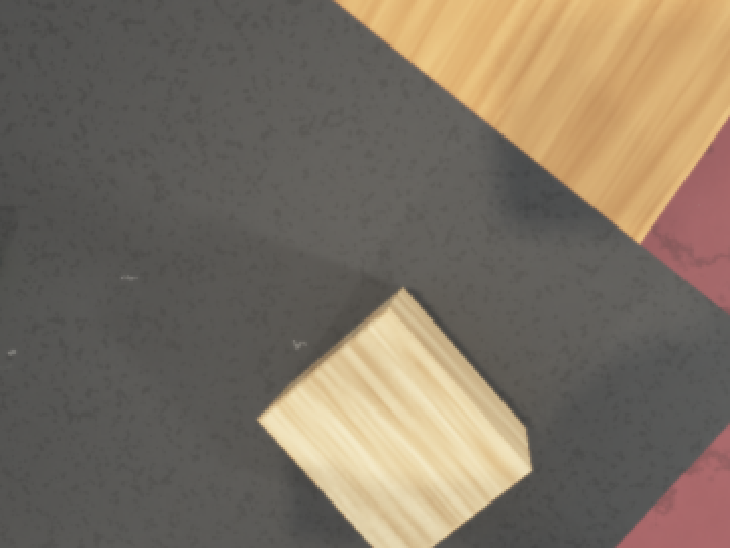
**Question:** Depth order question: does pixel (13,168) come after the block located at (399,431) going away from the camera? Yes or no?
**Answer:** yes

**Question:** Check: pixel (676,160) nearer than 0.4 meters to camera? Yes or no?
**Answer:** yes

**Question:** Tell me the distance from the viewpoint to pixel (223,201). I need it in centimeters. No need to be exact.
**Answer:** 22

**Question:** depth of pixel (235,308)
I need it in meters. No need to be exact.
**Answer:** 0.22

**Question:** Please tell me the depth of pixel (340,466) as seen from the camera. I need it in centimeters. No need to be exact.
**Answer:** 19

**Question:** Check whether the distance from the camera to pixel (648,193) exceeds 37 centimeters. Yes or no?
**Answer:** no

